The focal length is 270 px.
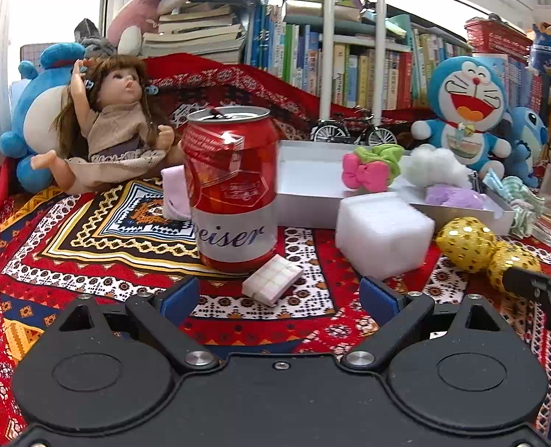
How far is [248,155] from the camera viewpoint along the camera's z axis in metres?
0.159

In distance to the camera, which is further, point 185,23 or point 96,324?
point 185,23

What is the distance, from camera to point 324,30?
42.7 centimetres

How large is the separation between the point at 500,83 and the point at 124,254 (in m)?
0.642

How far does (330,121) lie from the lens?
490mm

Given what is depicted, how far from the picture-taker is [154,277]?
0.198 metres

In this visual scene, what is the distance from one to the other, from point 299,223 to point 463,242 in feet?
0.498

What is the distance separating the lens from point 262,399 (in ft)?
0.158

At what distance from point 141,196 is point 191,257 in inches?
5.66

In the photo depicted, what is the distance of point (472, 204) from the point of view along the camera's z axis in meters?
0.252

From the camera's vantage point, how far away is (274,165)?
0.588 feet

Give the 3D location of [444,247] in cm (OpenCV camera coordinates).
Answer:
(13.9, 2.1, 19.5)

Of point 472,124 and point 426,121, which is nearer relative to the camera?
point 472,124

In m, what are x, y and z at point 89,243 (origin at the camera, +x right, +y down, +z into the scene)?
(-0.187, 0.022, 0.230)

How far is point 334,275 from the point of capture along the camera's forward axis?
0.209 metres

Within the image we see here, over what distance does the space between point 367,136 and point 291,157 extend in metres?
0.173

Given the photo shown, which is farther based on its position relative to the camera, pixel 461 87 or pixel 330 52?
pixel 330 52

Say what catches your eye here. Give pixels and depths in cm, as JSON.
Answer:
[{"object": "white foam cube", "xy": [384, 232], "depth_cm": 18.1}, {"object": "red patterned woven cloth", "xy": [98, 238], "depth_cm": 24.0}, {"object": "small white segmented eraser-like block", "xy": [272, 280], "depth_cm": 19.0}, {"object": "red dented drink can", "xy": [230, 186], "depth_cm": 16.5}]
